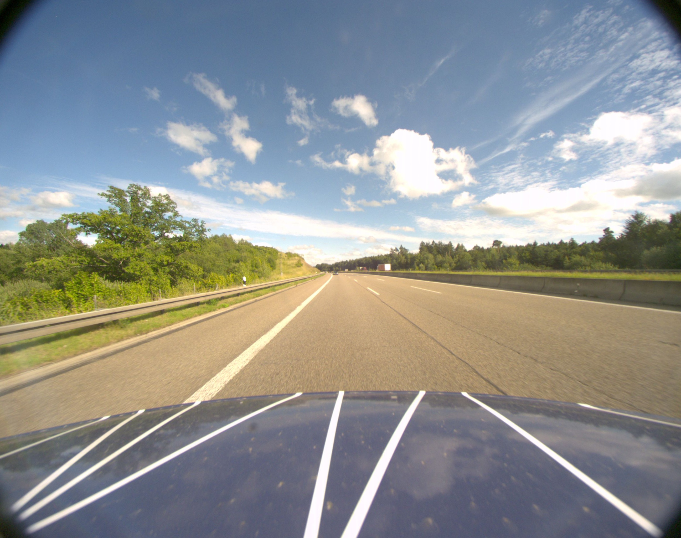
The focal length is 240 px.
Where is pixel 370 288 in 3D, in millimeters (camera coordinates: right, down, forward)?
(2470, 1431, 20517)

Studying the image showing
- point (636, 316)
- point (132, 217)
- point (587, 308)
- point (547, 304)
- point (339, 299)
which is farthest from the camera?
point (132, 217)

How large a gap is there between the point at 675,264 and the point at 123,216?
293 feet

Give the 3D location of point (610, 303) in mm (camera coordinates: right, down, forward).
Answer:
(10527, 1227, 9384)

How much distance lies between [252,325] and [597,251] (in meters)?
102

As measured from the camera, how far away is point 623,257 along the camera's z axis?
54942mm

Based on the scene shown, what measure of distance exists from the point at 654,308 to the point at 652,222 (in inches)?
3043

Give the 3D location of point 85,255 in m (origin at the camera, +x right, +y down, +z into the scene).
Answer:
(-34.00, -2.17, 31.71)

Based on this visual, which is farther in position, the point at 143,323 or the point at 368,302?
the point at 368,302

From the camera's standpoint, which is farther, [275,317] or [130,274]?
[130,274]

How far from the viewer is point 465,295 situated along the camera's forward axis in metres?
13.5

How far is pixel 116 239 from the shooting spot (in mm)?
31509

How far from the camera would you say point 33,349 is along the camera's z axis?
4808 millimetres

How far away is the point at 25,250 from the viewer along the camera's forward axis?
58746 millimetres

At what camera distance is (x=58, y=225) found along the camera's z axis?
203ft

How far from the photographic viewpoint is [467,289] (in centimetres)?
1682

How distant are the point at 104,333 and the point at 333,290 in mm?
14574

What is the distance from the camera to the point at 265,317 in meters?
8.73

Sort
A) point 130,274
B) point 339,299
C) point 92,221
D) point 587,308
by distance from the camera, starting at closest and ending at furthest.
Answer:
point 587,308 < point 339,299 < point 92,221 < point 130,274

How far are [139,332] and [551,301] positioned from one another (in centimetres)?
1492

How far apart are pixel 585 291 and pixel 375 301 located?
9.14m

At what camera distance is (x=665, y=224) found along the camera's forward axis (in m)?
54.3

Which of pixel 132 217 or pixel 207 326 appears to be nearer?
pixel 207 326
